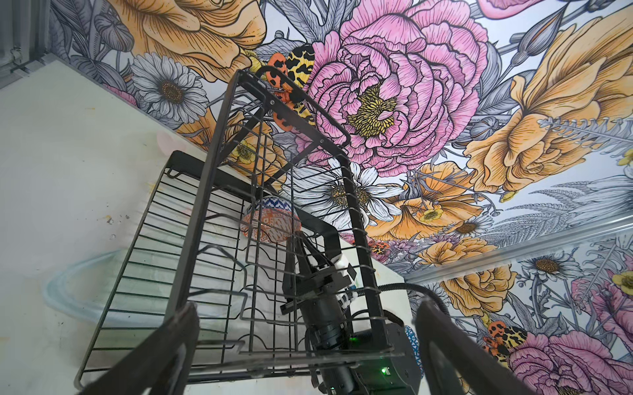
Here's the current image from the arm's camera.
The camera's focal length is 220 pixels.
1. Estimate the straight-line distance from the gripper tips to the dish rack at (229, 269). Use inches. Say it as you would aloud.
Thirteen inches.
